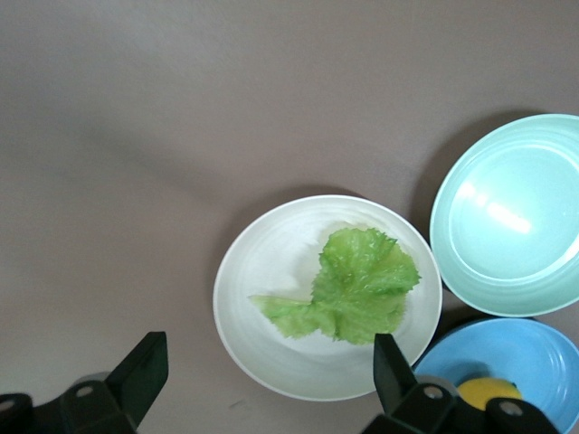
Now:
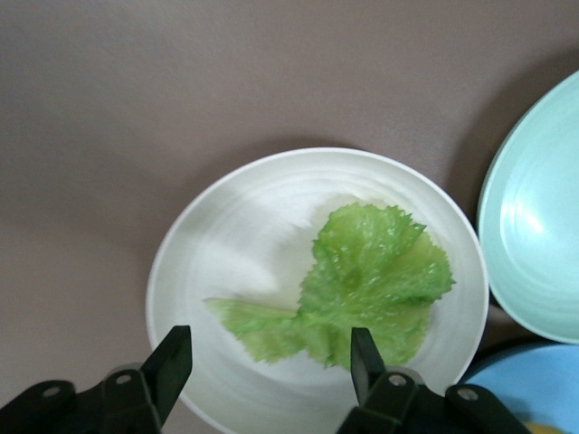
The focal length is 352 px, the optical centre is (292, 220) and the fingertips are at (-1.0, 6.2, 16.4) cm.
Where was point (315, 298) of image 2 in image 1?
[322, 291]
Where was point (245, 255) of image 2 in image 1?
[275, 265]
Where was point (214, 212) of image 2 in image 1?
[253, 238]
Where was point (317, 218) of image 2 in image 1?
[322, 238]
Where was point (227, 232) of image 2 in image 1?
[262, 251]
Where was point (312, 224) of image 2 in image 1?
[318, 242]
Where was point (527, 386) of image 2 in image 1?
[482, 350]
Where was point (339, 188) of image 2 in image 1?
[335, 217]
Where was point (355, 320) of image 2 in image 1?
[352, 306]
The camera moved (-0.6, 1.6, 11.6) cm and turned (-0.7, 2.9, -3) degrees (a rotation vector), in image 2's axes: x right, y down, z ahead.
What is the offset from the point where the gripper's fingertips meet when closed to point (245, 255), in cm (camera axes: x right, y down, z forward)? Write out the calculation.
In image 1: (275, 265)
Lens distortion: small, but the point shifts too little to triangulate reliably
Depth by eye ≈ 24.2 cm
Right of the camera = (x − centre x) × depth ÷ focal length = (245 − 292) × 24.2 ÷ 352 = -3.2 cm
Down from the camera = (y − centre y) × depth ÷ focal length = (255 − 220) × 24.2 ÷ 352 = 2.4 cm
Offset = (right, down, depth) − fingertips = (-3.2, 2.4, 24.2) − (-1.0, 6.2, 16.4) = (-2.2, -3.8, 7.8) cm
If I closed now, would that point be between the fingertips? no
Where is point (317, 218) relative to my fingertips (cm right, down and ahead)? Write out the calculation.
In image 1: (322, 238)
Lens distortion: small
Without the rotation = (322, 238) rotated by (0.7, -2.9, 3) degrees = (303, 235)
Disparity in y = 235 − 218 = 17 px
Pixels from centre = 235 − 220 = 15 px
Depth = (focal length × move down − pixels from centre × move ahead) ÷ disparity = (352 × 1.6 − 15 × 11.6) ÷ 17 = (563.2 − 174) ÷ 17 = 389.2 ÷ 17 = 22.9 cm
Right of the camera = (x − centre x) × depth ÷ focal length = (317 − 292) × 22.9 ÷ 352 = 1.6 cm
Down from the camera = (y − centre y) × depth ÷ focal length = (218 − 220) × 22.9 ÷ 352 = -0.1 cm
Offset = (right, down, depth) − fingertips = (1.6, -0.1, 22.9) − (-1.0, 6.2, 16.4) = (2.6, -6.3, 6.5) cm
If I closed now, would that point be between the fingertips? no
